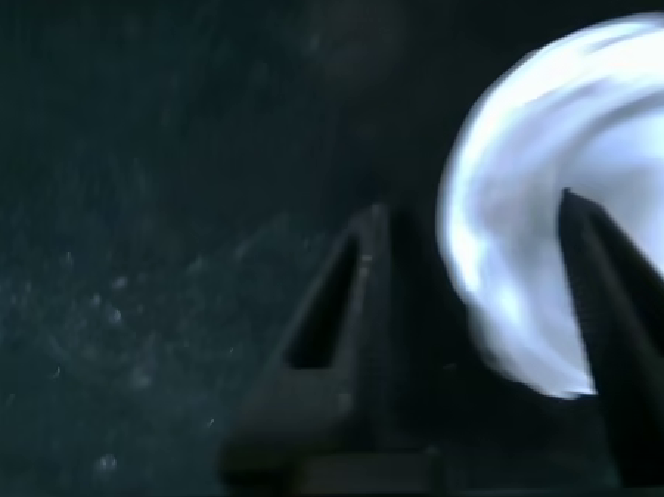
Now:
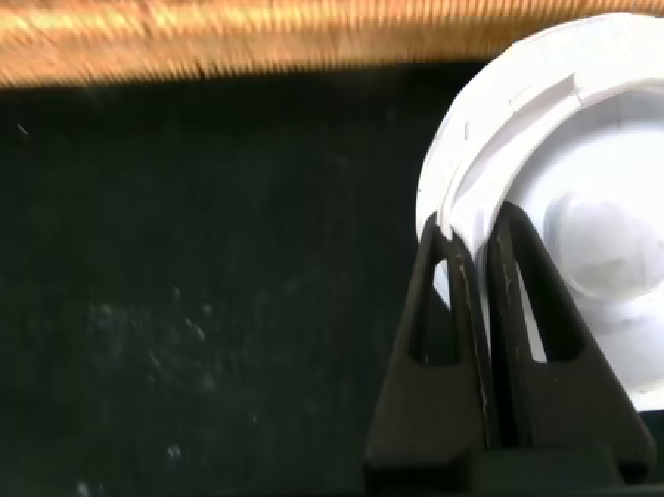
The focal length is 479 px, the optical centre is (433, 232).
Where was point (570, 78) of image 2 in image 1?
moved
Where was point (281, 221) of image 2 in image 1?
[215, 149]
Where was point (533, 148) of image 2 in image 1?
moved
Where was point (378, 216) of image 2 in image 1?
[375, 140]
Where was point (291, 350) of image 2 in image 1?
[251, 339]
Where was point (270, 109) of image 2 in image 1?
out of view
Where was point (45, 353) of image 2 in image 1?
out of view
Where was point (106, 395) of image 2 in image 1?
out of view
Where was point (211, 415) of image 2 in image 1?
[149, 419]
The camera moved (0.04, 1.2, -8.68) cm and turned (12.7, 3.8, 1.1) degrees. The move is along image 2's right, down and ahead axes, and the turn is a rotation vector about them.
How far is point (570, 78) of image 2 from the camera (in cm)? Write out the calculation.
Same point in image 1: it moved, so can't triangulate
Estimated depth ≈ 10.7 cm
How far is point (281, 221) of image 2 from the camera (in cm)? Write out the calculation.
Same point in image 1: (215, 149)
Lens distortion: small
Corrected for the turn = (215, 149) rotated by (-12.7, -3.8, -1.1) degrees = (178, 260)
Disparity in x = 178 − 281 = -103 px
Pixels from centre = 178 − 433 = -255 px
Depth = (focal length × move right − pixels from centre × move ahead) / disparity = (479 × 0.04 − (-255) × (-8.68)) / (-103) = (19.16 − 2213.4) / (-103) = -2194.24 / (-103) = 21.3 cm
